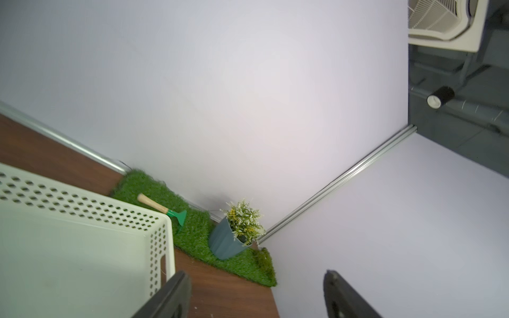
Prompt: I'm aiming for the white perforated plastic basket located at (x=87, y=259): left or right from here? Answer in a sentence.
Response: To reach the white perforated plastic basket located at (x=87, y=259), the hand has to go left.

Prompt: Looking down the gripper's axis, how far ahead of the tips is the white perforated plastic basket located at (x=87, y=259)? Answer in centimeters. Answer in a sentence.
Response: Projected onto the approach axis, the distance from the fingertips to the white perforated plastic basket located at (x=87, y=259) comes to 17.6 centimeters.

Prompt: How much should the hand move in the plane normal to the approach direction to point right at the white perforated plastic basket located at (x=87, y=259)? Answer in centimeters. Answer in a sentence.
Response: To center the white perforated plastic basket located at (x=87, y=259) on the tool axis, the gripper moves 32.5 centimeters to the left and 20.6 centimeters down.

